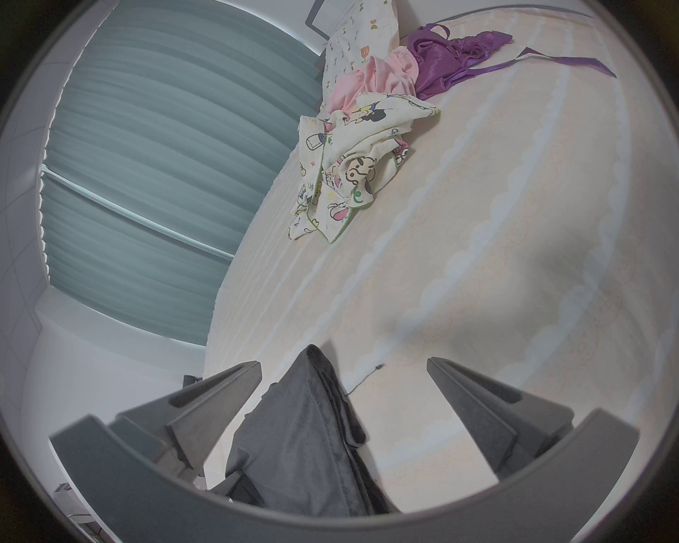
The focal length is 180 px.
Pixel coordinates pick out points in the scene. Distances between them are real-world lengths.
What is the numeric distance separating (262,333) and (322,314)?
0.651 ft

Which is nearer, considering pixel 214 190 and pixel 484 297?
pixel 484 297

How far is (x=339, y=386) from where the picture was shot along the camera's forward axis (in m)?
0.161

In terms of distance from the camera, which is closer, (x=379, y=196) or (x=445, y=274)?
(x=445, y=274)

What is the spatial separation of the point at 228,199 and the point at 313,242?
138.6 centimetres

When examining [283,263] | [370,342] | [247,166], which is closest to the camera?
[370,342]

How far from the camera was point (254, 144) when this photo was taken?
3.650 feet

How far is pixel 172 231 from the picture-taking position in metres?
1.206

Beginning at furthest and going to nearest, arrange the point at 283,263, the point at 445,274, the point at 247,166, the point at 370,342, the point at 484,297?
the point at 247,166 > the point at 283,263 > the point at 370,342 > the point at 445,274 > the point at 484,297

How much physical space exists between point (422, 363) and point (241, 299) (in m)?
0.611

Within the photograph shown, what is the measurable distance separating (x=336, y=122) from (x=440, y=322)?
0.301 m

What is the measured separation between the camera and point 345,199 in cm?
24.3

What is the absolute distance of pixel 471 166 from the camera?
0.129 m

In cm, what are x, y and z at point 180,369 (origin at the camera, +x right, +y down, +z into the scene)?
(-195.1, 119.3, 163.9)

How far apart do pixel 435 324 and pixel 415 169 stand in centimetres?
16.8

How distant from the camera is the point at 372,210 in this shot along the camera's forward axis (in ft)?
0.705

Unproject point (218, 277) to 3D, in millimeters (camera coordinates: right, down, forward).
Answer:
(-1201, 53, 1625)

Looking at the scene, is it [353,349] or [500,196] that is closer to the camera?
[500,196]

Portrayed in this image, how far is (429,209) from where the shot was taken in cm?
15.4

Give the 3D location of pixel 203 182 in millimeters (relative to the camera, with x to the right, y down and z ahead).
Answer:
(-1044, -687, 1122)

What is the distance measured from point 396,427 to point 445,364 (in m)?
0.080

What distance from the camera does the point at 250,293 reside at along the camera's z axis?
1.685 ft

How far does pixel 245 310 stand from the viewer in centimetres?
49.6
